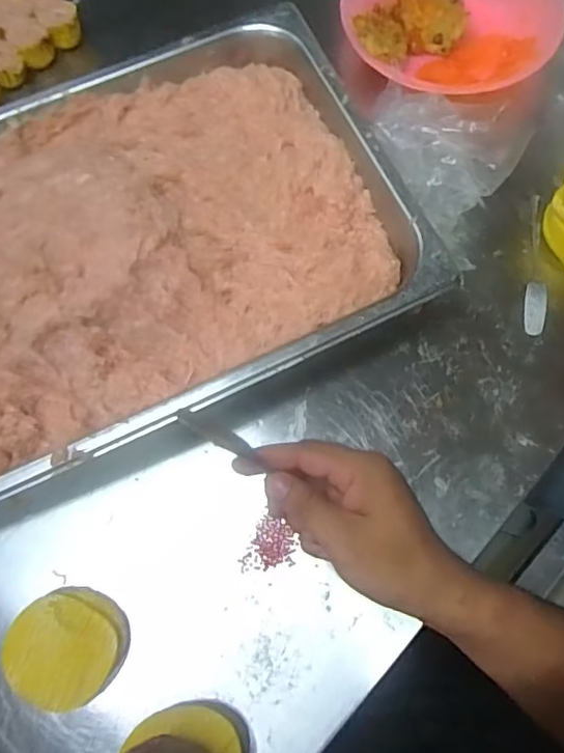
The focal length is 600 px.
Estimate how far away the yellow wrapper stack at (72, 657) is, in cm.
43.6
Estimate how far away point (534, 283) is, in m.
0.537
